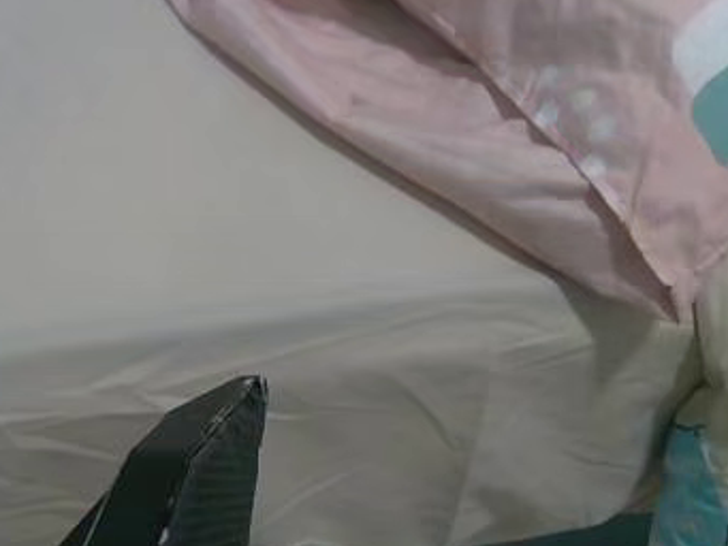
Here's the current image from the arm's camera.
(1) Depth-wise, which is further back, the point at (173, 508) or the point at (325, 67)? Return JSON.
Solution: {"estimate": "point at (325, 67)"}
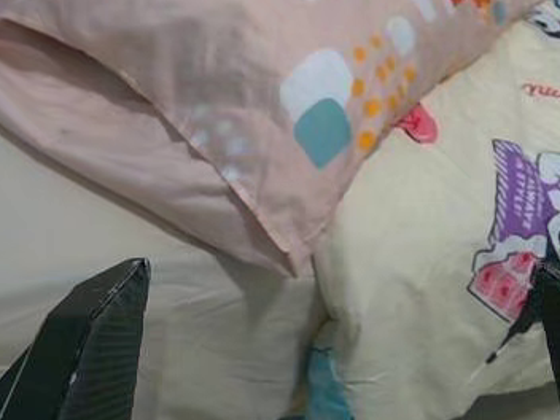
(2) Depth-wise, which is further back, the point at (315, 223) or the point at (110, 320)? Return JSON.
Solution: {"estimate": "point at (315, 223)"}
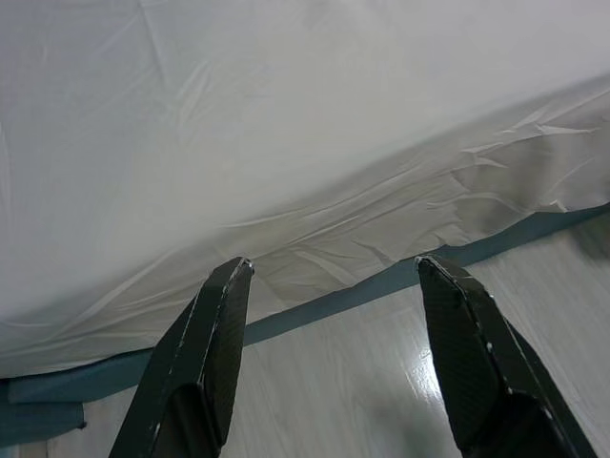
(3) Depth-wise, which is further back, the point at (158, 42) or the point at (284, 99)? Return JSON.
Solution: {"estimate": "point at (158, 42)"}
